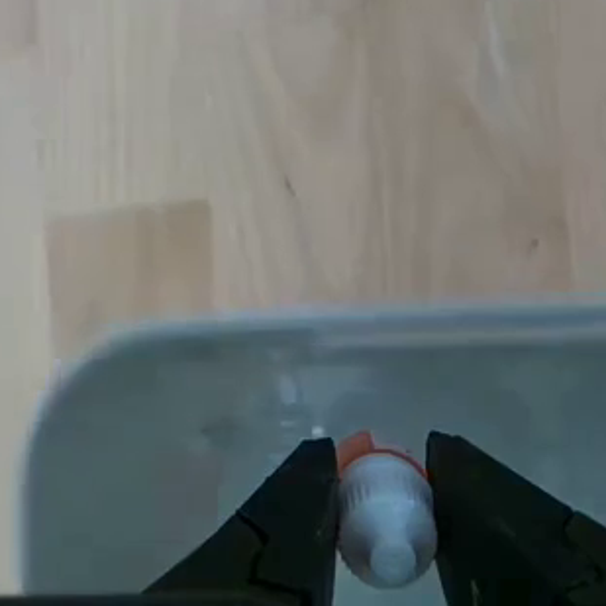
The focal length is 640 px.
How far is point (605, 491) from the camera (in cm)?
14.7
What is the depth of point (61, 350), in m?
0.179
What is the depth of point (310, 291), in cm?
16.7
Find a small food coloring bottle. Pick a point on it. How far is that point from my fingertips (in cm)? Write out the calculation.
Where the fingertips would meet: at (375, 452), depth ~ 11.0 cm
Small food coloring bottle: at (385, 528), depth ~ 8.5 cm
Forward = object depth - fingertip depth = 8.5 - 11.0 = -2.5 cm
Right of the fingertips ~ -0.1 cm
Down from the fingertips ~ 0.6 cm
Total distance = sqrt(forward**2 + right**2 + down**2) = sqrt((-2.5)**2 + (-0.1)**2 + 0.6**2) = 2.6 cm
